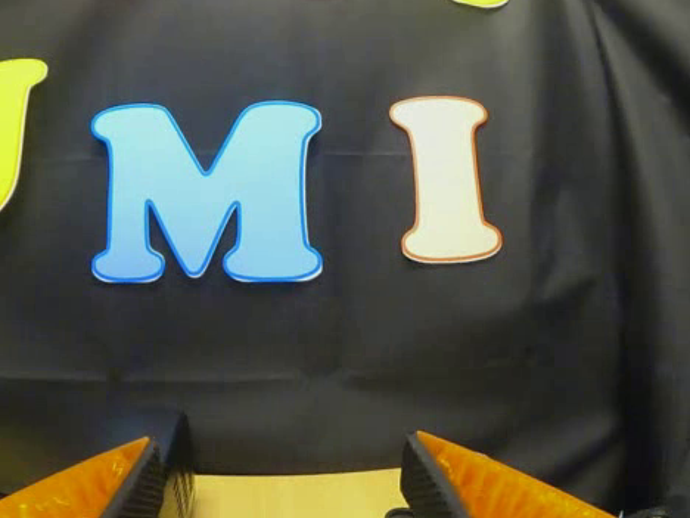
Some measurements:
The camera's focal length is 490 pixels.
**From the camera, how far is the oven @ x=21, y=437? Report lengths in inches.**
15 in

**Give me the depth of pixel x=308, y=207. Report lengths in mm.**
692 mm

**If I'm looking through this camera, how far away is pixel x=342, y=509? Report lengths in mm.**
568 mm

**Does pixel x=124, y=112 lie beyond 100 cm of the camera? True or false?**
false

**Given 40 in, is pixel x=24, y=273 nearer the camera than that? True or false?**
true

